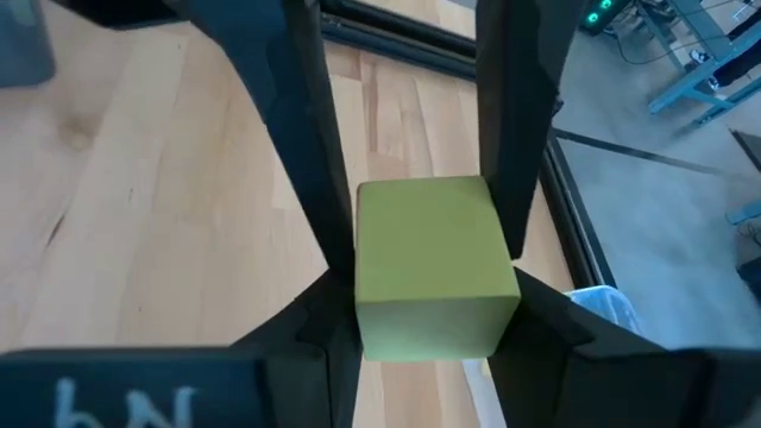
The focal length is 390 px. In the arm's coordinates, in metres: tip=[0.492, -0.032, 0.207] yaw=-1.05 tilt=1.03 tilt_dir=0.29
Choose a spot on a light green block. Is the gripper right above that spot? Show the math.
Light green block: pixel (436, 284)
Spot straight below the gripper: (415, 280)
Gap right in the image ≈ -0.011 m (measured parallel to the ground, though from here the point appears right of the landing spot)
Gap up in the image ≈ -0.017 m
Image right, in the arm's axes = (cos(yaw), sin(yaw)) = (cos(-1.05), sin(-1.05)) = (0.498, -0.867)
Image up, in the arm's axes = (-sin(yaw), cos(yaw)) = (0.867, 0.498)
Move = gap right · image right + gap up · image up = -0.011 · (0.498, -0.867) + (-0.017) · (0.867, 0.498) = (-0.020, 0.001) m
Goal = tip + move = (0.492, -0.032) + (-0.020, 0.001) = (0.472, -0.031) m
Distance to move = √((-0.020)² + 0.001²) = 0.02002 m
Lined up (within 0.02 m)? 0.02002 ≥ 0.02, so no
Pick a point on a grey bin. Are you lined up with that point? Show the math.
Grey bin: pixel (27, 63)
Spot straight below the gripper: (415, 280)
Gap right in the image ≈ -0.236 m
Gap up in the image ≈ 0.216 m
Image right, in the arm's axes = (cos(yaw), sin(yaw)) = (cos(-1.05), sin(-1.05)) = (0.498, -0.867)
Image up, in the arm's axes = (-sin(yaw), cos(yaw)) = (0.867, 0.498)
Move = gap right · image right + gap up · image up = -0.236 · (0.498, -0.867) + 0.216 · (0.867, 0.498) = (0.070, 0.312) m
Goal = tip + move = (0.492, -0.032) + (0.070, 0.312) = (0.562, 0.280) m
Distance to move = √(0.070² + 0.312²) = 0.320 m
Lined up (within 0.02 m)? 0.320 ≥ 0.02, so no
